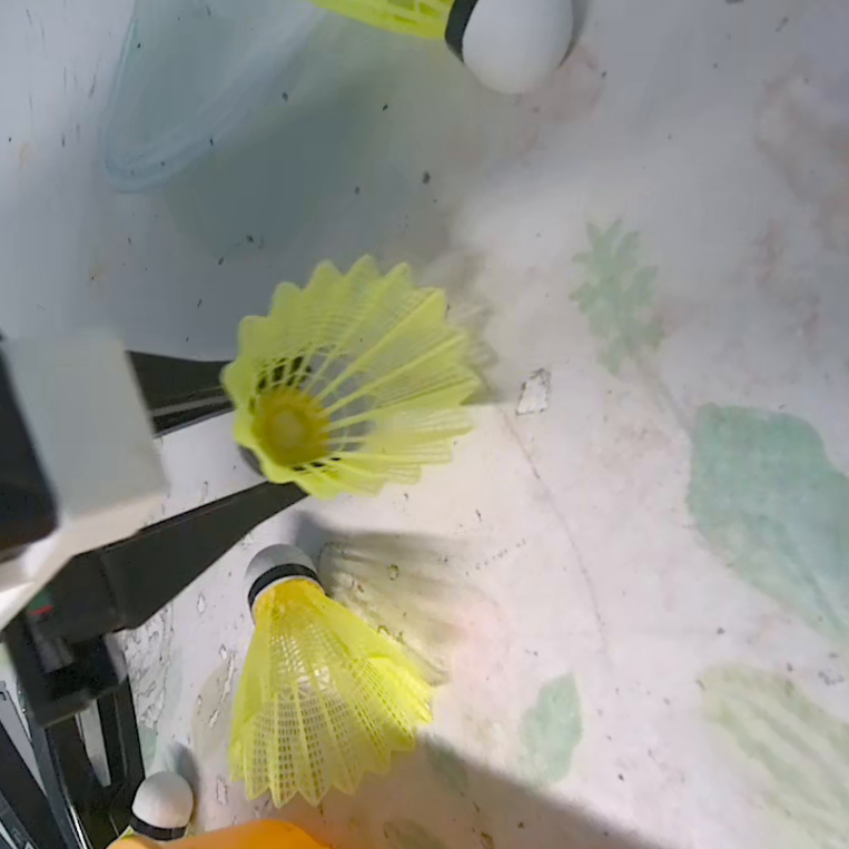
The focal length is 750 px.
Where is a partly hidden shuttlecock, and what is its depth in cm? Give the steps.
Pixel: (335, 693)
Edge pixels: (242, 670), (432, 693)
Size in pixels = √((432 - 242)² + (693 - 670)²) = 191 px
True size ≈ 6.5 cm
Depth = focal length · true size / size in pixels = 750 · 6.5 / 191 = 25.5 cm
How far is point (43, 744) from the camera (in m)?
0.376
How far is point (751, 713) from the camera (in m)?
0.165
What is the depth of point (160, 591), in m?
0.201
